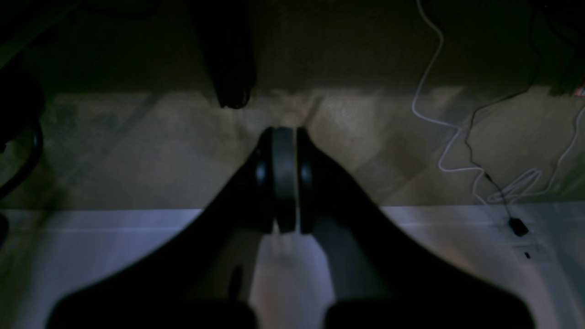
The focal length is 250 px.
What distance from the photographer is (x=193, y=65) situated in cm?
21.0

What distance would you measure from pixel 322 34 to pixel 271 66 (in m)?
0.049

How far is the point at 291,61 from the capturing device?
210 millimetres

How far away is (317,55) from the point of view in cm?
20.8

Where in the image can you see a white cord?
(437, 122)

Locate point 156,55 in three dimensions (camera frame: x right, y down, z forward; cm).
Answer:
(-11.0, -8.9, 20.1)

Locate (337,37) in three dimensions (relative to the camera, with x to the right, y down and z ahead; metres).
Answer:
(0.035, -0.101, 0.199)

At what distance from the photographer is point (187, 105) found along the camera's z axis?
235 mm

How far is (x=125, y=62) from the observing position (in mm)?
204

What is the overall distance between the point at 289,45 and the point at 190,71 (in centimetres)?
8.6

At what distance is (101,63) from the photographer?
0.204 m

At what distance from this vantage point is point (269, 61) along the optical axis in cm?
21.0

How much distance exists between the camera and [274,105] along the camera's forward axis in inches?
9.43

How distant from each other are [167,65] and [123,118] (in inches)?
3.07
